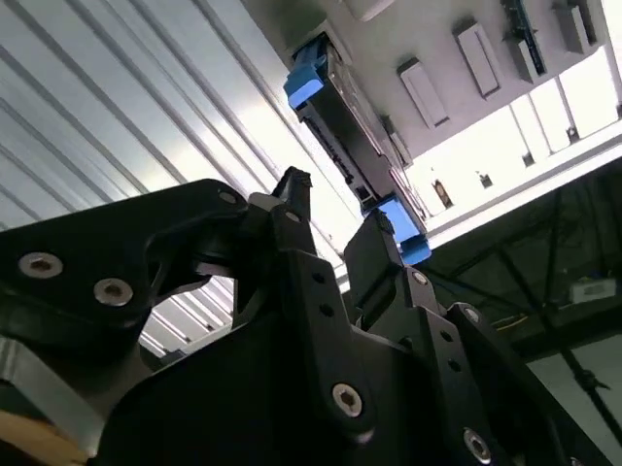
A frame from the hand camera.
[request] Checking: how far is the spot at column 466, row 324 from my camera right now?
A: 237 mm
B: 114 mm
[reply] B
[request] So how much further back is the spot at column 167, row 30 than the spot at column 42, row 282, then?
A: 130 mm
B: 431 mm
C: 237 mm
D: 786 mm
[reply] C
[request] Which is nearer to us in this shot, the spot at column 285, row 245 or the spot at column 26, row 49?
A: the spot at column 26, row 49
B: the spot at column 285, row 245
[reply] B
